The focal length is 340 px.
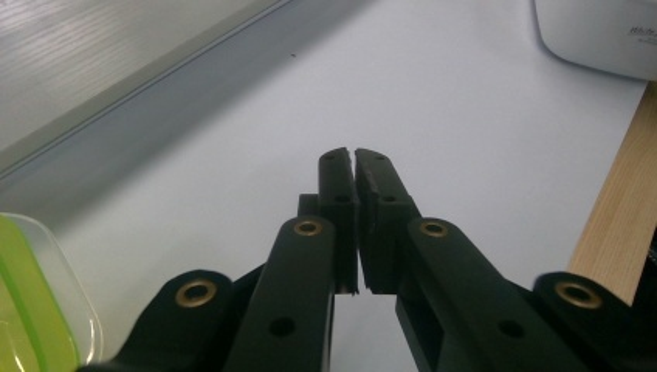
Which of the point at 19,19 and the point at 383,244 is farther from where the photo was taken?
the point at 19,19

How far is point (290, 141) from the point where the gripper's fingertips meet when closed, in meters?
0.089

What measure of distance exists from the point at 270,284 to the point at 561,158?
21.7 cm

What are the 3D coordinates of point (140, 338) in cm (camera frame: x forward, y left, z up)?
(5.2, 2.9, -2.4)

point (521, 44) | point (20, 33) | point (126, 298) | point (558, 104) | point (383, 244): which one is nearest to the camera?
point (383, 244)

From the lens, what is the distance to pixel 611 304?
0.057 m

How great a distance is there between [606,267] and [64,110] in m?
0.300

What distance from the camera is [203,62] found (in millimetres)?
210

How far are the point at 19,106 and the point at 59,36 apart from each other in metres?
0.051

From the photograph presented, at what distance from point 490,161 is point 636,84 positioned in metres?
0.155

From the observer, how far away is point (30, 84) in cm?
17.0

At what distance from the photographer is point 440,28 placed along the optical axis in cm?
25.5

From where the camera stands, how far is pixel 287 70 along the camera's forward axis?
0.216 m

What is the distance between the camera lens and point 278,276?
6.3 cm

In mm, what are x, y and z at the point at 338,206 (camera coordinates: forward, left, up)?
(86, -3, -5)

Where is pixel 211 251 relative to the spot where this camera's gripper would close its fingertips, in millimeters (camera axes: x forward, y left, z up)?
(48, 59, -35)

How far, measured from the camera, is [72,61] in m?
0.180

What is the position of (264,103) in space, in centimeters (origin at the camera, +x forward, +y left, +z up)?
(20.1, 3.9, 5.0)

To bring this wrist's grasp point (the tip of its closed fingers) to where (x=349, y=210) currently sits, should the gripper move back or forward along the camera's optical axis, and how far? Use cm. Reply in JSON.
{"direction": "back", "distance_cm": 2.1}

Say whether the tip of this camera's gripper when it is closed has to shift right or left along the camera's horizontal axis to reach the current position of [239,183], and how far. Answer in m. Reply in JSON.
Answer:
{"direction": "left", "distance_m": 0.051}

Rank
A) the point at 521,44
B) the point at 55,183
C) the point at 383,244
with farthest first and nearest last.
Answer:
the point at 521,44, the point at 55,183, the point at 383,244

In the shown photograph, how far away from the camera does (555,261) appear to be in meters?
0.174

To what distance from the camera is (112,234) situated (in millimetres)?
154

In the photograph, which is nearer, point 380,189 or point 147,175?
point 380,189

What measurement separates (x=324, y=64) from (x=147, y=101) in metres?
0.110

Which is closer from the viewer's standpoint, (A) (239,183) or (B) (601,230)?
(A) (239,183)

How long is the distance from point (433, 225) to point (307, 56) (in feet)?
0.584
